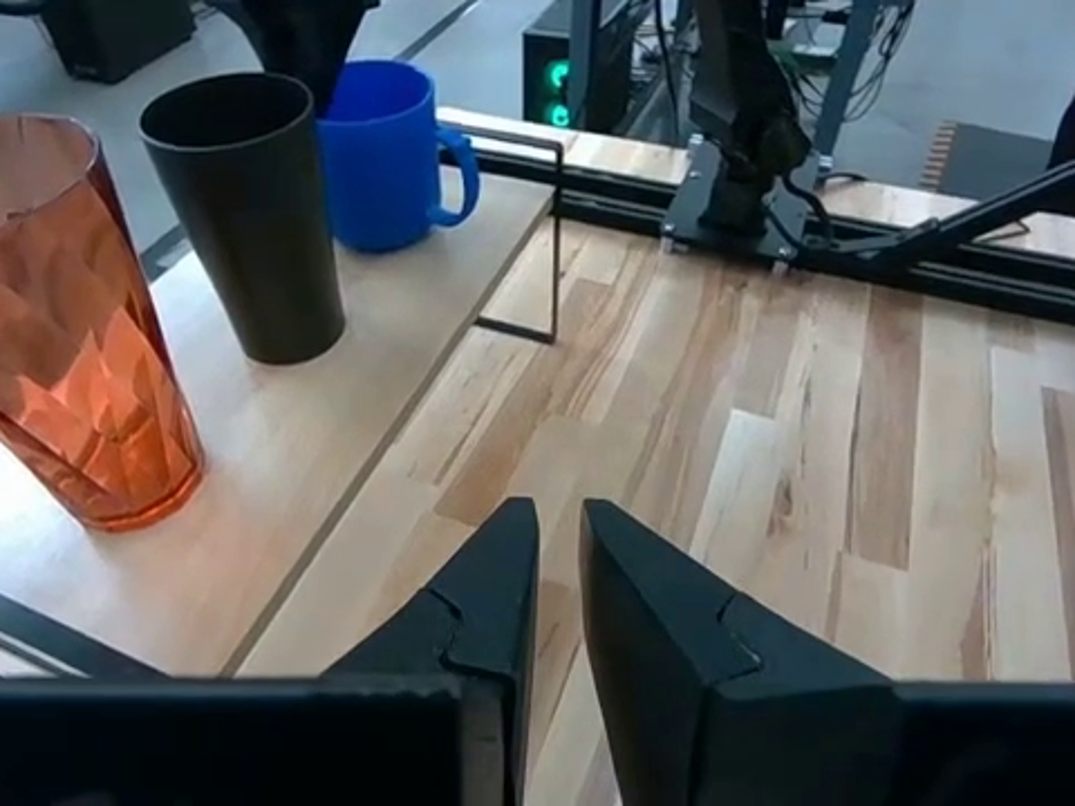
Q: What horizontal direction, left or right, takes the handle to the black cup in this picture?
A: left
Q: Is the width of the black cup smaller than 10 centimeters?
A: yep
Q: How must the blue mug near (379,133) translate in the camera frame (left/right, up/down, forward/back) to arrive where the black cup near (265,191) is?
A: 3.6 centimeters left, 5.5 centimeters down and 7.9 centimeters back
